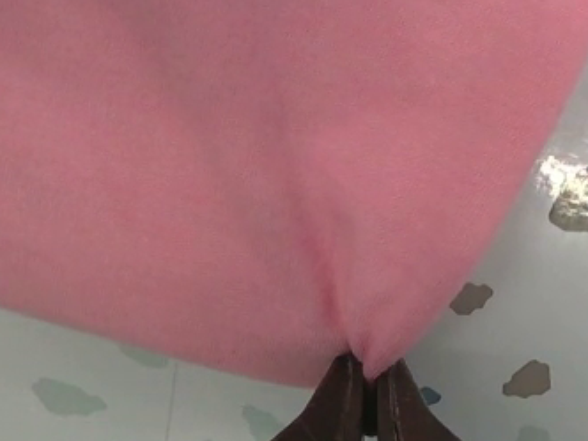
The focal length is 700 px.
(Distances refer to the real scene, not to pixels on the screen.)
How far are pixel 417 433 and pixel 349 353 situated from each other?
4.9 centimetres

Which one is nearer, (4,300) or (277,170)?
(277,170)

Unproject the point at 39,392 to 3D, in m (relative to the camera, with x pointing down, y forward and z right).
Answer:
(0.041, 0.168, -0.059)

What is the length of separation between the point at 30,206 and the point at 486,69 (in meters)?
0.089

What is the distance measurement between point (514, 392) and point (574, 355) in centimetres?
1.5

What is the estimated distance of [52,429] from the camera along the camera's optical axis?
0.171 metres

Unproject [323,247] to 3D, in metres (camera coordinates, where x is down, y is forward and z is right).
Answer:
(0.005, 0.137, 0.006)

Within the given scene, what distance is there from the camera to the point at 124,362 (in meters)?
0.160

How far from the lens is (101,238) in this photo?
0.142 metres

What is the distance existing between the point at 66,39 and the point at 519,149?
0.269 ft

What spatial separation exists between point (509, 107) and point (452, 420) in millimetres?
70

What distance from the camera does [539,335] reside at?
0.451 ft

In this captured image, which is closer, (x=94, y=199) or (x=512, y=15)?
(x=512, y=15)

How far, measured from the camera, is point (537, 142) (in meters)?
0.122

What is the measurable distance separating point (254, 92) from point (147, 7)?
2.2cm

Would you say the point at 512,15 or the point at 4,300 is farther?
the point at 4,300

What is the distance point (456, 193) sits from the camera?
0.419 ft

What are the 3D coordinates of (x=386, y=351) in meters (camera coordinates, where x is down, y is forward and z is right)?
(0.027, 0.139, 0.019)

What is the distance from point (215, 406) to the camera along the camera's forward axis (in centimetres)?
16.0

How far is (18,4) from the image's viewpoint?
12.9 centimetres

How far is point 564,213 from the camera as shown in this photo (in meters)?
0.128
